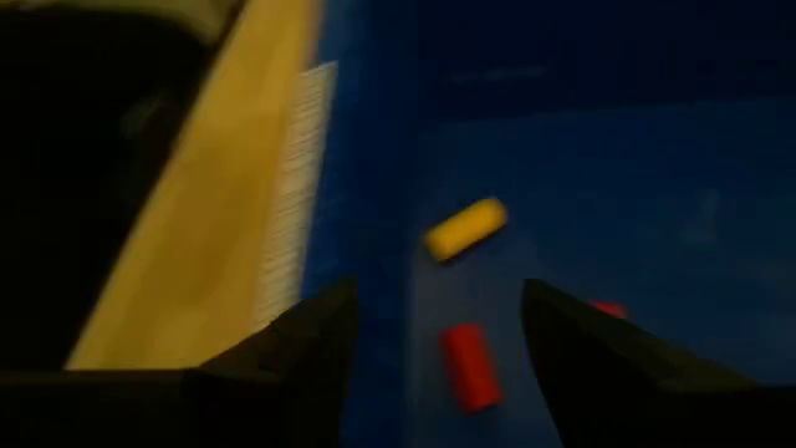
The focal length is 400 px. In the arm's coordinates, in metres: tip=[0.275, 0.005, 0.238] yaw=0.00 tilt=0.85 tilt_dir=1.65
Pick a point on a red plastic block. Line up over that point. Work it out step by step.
Red plastic block: pixel (470, 371)
Going straight down, the gripper lands at: (444, 385)
Offset right in the picture: about 0.019 m
Offset up in the picture: about 0.007 m
Picture right, in the arm's axes = (cos(yaw), sin(yaw)) = (cos(0.00), sin(0.00)) = (1.000, 0.000)
Picture up, in the arm's axes = (-sin(yaw), cos(yaw)) = (0.000, 1.000)
Move = offset right * picture right + offset up * picture up = 0.019 * (1.000, 0.000) + 0.007 * (0.000, 1.000) = (0.019, 0.007) m
Goal = tip + move = (0.275, 0.005) + (0.019, 0.007) = (0.294, 0.012) m
Length of the move = sqrt(0.019^2 + 0.007^2) = 0.02025 m
Lined up to begin with (within 0.02 m)? 0.02025 >= 0.02, so no
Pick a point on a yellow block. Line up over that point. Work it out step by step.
Yellow block: pixel (479, 219)
Going straight down, the gripper lands at: (444, 385)
Offset right in the picture: about 0.036 m
Offset up in the picture: about 0.129 m
Picture right, in the arm's axes = (cos(yaw), sin(yaw)) = (cos(0.00), sin(0.00)) = (1.000, 0.000)
Picture up, in the arm's axes = (-sin(yaw), cos(yaw)) = (0.000, 1.000)
Move = offset right * picture right + offset up * picture up = 0.036 * (1.000, 0.000) + 0.129 * (0.000, 1.000) = (0.036, 0.129) m
Goal = tip + move = (0.275, 0.005) + (0.036, 0.129) = (0.311, 0.134) m
Length of the move = sqrt(0.036^2 + 0.129^2) = 0.134 m
Lined up to begin with (within 0.02 m)? 0.134 >= 0.02, so no
